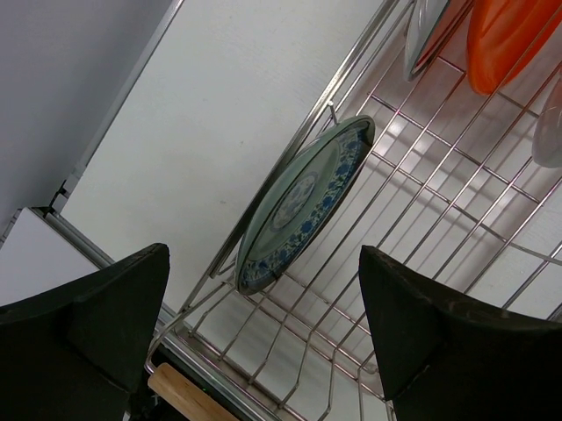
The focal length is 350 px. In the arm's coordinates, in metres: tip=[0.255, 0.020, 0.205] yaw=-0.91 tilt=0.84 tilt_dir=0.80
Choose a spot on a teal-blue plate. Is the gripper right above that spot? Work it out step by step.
Teal-blue plate: at (298, 206)
Spot straight below the gripper: (296, 225)
Gap right in the picture ≈ 0.003 m
Gap up in the picture ≈ 0.017 m
Picture right, in the arm's axes = (cos(yaw), sin(yaw)) = (cos(-0.91), sin(-0.91)) = (0.614, -0.790)
Picture up, in the arm's axes = (-sin(yaw), cos(yaw)) = (0.790, 0.614)
Move = gap right · picture right + gap up · picture up = 0.003 · (0.614, -0.790) + 0.017 · (0.790, 0.614) = (0.015, 0.008) m
Goal = tip + move = (0.255, 0.020) + (0.015, 0.008) = (0.270, 0.028) m
Distance to move = √(0.015² + 0.008²) = 0.017 m
Lined up (within 0.02 m)? 0.017 < 0.02, so yes
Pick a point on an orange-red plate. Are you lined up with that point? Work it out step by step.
Orange-red plate: at (505, 40)
Spot straight below the gripper: (296, 225)
Gap right in the picture ≈ 0.137 m
Gap up in the picture ≈ 0.123 m
Picture right, in the arm's axes = (cos(yaw), sin(yaw)) = (cos(-0.91), sin(-0.91)) = (0.614, -0.790)
Picture up, in the arm's axes = (-sin(yaw), cos(yaw)) = (0.790, 0.614)
Move = gap right · picture right + gap up · picture up = 0.137 · (0.614, -0.790) + 0.123 · (0.790, 0.614) = (0.181, -0.033) m
Goal = tip + move = (0.255, 0.020) + (0.181, -0.033) = (0.436, -0.013) m
Distance to move = √(0.181² + (-0.033)²) = 0.184 m
Lined up (within 0.02 m)? 0.184 ≥ 0.02, so no
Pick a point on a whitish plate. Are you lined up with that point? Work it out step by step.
Whitish plate: at (424, 30)
Spot straight below the gripper: (296, 225)
Gap right in the picture ≈ 0.071 m
Gap up in the picture ≈ 0.101 m
Picture right, in the arm's axes = (cos(yaw), sin(yaw)) = (cos(-0.91), sin(-0.91)) = (0.614, -0.790)
Picture up, in the arm's axes = (-sin(yaw), cos(yaw)) = (0.790, 0.614)
Move = gap right · picture right + gap up · picture up = 0.071 · (0.614, -0.790) + 0.101 · (0.790, 0.614) = (0.123, 0.006) m
Goal = tip + move = (0.255, 0.020) + (0.123, 0.006) = (0.378, 0.026) m
Distance to move = √(0.123² + 0.006²) = 0.123 m
Lined up (within 0.02 m)? 0.123 ≥ 0.02, so no
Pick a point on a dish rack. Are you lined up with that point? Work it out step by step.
Dish rack: at (439, 175)
Spot straight below the gripper: (296, 225)
Gap right in the picture ≈ 0.124 m
Gap up in the picture ≈ 0.043 m
Picture right, in the arm's axes = (cos(yaw), sin(yaw)) = (cos(-0.91), sin(-0.91)) = (0.614, -0.790)
Picture up, in the arm's axes = (-sin(yaw), cos(yaw)) = (0.790, 0.614)
Move = gap right · picture right + gap up · picture up = 0.124 · (0.614, -0.790) + 0.043 · (0.790, 0.614) = (0.110, -0.072) m
Goal = tip + move = (0.255, 0.020) + (0.110, -0.072) = (0.365, -0.052) m
Distance to move = √(0.110² + (-0.072)²) = 0.131 m
Lined up (within 0.02 m)? 0.131 ≥ 0.02, so no
